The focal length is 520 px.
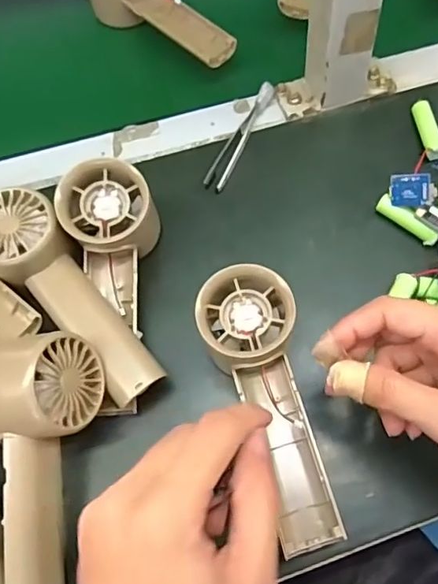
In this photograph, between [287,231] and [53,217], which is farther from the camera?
[287,231]

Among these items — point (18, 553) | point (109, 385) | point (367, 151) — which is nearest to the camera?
point (18, 553)

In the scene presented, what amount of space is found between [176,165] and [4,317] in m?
0.167

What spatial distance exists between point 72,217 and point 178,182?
9.8 centimetres

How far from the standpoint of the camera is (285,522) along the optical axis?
274mm

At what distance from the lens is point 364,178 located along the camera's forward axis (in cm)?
37.9

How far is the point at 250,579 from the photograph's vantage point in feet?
0.635

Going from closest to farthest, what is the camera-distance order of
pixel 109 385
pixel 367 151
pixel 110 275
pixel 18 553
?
1. pixel 18 553
2. pixel 109 385
3. pixel 110 275
4. pixel 367 151

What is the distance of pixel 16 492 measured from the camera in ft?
0.921

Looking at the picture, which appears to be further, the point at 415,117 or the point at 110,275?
the point at 415,117

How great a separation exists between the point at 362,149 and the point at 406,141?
36mm

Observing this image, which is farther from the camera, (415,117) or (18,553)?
(415,117)

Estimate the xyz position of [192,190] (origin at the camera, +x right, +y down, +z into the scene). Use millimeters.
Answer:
(-19, -77, 396)

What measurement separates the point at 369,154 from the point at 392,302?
18.4cm

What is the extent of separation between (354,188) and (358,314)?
15.7cm

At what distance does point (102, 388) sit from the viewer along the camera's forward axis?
0.307m

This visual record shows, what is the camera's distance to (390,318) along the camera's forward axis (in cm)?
24.7

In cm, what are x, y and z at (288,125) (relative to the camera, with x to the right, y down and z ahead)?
(5.7, -13.3, 40.9)

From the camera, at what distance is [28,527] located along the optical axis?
0.280 metres

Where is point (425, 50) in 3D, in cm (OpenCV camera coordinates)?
(18.1, -21.0, 43.3)

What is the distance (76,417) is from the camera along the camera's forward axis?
0.944 feet

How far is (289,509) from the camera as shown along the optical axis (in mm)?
280

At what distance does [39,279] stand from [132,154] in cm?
13.1
